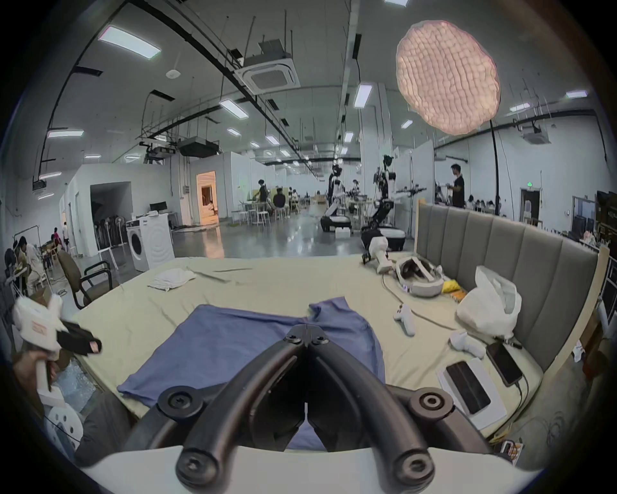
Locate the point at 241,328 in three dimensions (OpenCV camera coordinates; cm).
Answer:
(-21.9, 26.7, 53.6)

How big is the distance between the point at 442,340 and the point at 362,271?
0.586 metres

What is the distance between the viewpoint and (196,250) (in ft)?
11.069

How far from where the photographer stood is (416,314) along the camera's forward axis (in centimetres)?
55.6

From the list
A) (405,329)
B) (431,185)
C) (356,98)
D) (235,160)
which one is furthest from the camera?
(235,160)

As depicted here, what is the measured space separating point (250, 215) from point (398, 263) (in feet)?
20.481

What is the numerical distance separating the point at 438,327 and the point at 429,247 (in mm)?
634

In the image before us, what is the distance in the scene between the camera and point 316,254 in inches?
110.53

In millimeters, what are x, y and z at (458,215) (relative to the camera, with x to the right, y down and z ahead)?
(714, -151, 668)

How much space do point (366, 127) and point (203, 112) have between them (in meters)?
5.344

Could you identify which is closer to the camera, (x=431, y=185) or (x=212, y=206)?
(x=431, y=185)

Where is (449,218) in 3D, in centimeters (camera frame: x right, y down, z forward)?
(72.0, -14.6, 74.6)

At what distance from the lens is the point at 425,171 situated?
7.904ft

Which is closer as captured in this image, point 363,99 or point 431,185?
point 431,185

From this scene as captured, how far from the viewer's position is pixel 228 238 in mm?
4308

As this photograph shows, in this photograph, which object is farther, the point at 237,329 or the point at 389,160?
the point at 389,160

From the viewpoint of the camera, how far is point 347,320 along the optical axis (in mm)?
557

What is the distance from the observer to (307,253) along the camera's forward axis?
2910 millimetres

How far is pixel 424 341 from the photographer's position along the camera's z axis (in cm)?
42.7

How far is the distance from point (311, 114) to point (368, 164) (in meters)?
3.851

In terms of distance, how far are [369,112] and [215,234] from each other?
21.608 ft

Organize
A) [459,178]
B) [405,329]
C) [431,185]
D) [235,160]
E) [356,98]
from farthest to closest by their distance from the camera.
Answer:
[235,160] → [356,98] → [459,178] → [431,185] → [405,329]

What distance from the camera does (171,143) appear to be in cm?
511.9
